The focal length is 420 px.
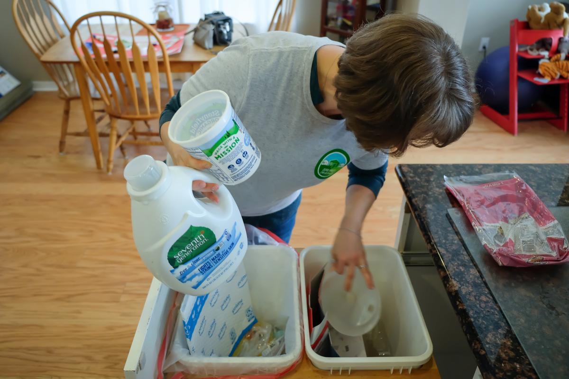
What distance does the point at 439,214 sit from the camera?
0.79 m

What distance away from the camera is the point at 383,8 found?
2.92 meters

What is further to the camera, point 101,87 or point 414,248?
point 101,87

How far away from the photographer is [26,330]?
1.56 m

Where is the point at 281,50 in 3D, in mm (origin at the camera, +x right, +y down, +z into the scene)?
(-6, -249, 757)

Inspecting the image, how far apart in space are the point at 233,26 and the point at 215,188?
216 centimetres

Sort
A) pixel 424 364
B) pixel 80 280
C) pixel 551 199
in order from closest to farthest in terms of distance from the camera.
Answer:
pixel 424 364 → pixel 551 199 → pixel 80 280

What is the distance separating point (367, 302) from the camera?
31.4 inches

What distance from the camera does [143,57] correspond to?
2074 millimetres

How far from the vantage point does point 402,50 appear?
22.4 inches

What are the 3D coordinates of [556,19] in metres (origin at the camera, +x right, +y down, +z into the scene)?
(1.63, -1.02, 2.54)

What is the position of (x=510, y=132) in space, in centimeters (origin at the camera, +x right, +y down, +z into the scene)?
(150, -38, 280)

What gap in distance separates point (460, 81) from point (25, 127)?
3.01m

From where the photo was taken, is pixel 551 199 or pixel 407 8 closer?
pixel 551 199

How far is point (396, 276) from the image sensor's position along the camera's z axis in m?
0.85

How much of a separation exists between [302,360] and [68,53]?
2059mm

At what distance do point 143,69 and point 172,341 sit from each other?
5.39 ft

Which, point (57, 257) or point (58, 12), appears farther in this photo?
point (58, 12)

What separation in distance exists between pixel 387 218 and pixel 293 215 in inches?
41.0

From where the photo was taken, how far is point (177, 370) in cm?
67

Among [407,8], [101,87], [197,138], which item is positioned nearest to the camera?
[197,138]

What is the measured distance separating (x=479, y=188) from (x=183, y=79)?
2.77m

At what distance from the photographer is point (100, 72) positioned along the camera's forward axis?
6.88ft
